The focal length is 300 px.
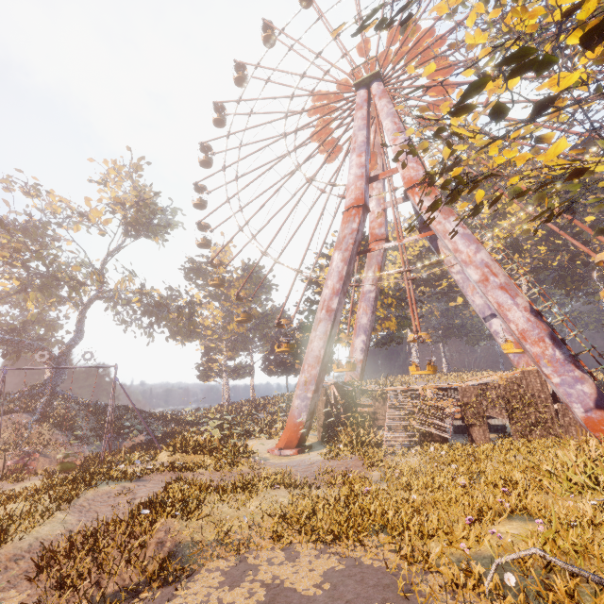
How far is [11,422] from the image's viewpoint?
24.2m

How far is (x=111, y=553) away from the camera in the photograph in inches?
282

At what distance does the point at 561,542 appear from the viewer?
19.9ft

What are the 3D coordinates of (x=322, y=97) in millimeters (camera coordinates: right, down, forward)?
(1907, -19208, 28391)

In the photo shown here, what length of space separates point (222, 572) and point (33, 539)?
533cm

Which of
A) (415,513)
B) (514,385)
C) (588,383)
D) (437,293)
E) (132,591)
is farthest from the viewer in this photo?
(437,293)

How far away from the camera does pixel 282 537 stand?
322 inches

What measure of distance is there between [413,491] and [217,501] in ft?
21.3

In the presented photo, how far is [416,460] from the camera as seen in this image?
45.6 feet

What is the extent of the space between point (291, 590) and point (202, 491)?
5.56m

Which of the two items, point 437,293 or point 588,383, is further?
point 437,293

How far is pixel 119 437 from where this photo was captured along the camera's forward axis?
2831 cm

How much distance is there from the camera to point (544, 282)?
47.3m

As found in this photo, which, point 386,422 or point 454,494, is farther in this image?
point 386,422

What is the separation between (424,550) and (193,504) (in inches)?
267

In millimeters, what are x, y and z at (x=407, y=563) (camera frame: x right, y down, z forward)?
(2311, 5752, 6633)

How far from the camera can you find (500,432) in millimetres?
18688

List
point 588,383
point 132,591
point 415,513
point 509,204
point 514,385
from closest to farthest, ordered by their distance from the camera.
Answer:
point 132,591, point 415,513, point 509,204, point 588,383, point 514,385

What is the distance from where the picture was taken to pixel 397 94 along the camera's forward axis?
79.2ft

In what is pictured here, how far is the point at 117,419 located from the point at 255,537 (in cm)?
2803

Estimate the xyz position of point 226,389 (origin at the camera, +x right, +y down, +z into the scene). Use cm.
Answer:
(-1385, 1612, 5575)

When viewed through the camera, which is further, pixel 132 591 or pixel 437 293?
pixel 437 293

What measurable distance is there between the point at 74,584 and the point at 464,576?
8.05 meters
